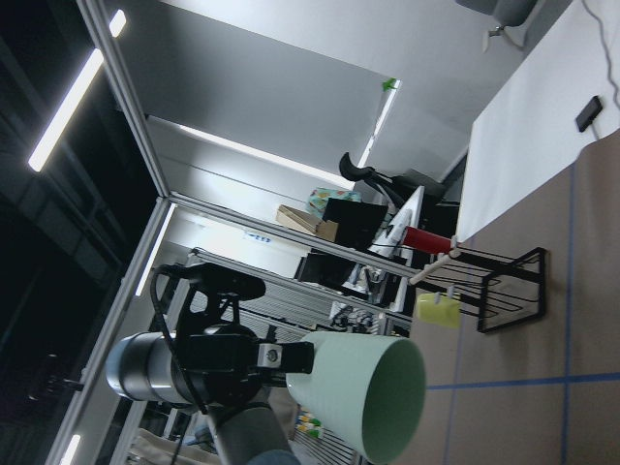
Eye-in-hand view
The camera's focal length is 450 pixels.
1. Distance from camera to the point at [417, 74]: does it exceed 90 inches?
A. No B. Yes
B. Yes
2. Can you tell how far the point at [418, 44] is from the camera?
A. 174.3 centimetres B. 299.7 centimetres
B. 299.7 centimetres
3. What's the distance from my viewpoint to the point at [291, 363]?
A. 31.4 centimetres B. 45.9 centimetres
A. 31.4 centimetres
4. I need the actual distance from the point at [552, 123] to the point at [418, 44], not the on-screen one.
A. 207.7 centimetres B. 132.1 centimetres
A. 207.7 centimetres
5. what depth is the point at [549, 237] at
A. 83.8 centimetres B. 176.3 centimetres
A. 83.8 centimetres
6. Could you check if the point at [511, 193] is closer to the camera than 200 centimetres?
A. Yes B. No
A. Yes
